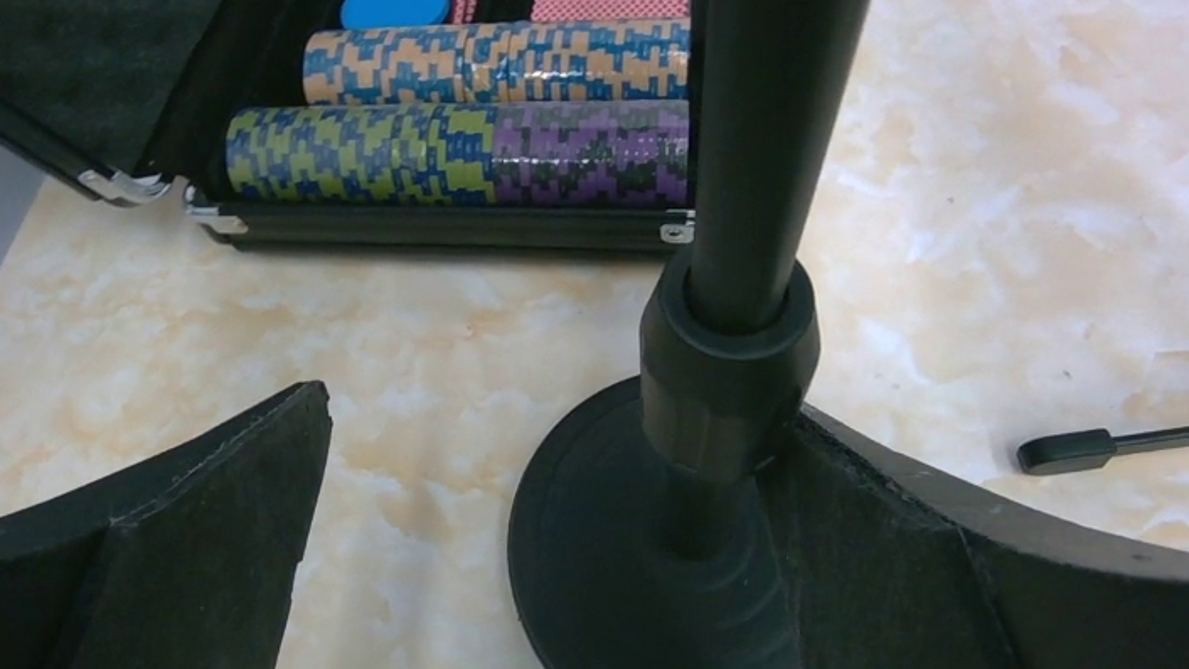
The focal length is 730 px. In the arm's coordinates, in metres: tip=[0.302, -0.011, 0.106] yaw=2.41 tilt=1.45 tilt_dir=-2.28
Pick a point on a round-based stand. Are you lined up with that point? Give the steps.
Round-based stand: at (725, 415)
Going straight down, the gripper lands at: (571, 516)
Gap right in the picture ≈ 0.033 m
Gap up in the picture ≈ -0.024 m (as if seen from straight overhead; perspective puts the point's pixel above the landing spot)
Picture right, in the arm's axes = (cos(yaw), sin(yaw)) = (cos(2.41), sin(2.41)) = (-0.744, 0.668)
Picture up, in the arm's axes = (-sin(yaw), cos(yaw)) = (-0.668, -0.744)
Move = gap right × picture right + gap up × picture up = 0.033 × (-0.744, 0.668) + (-0.024) × (-0.668, -0.744) = (-0.009, 0.040) m
Target = tip + move = (0.302, -0.011) + (-0.009, 0.040) = (0.293, 0.029) m
Length of the move = √((-0.009)² + 0.040²) = 0.041 m
Lined up (within 0.02 m)? 0.041 ≥ 0.02, so no
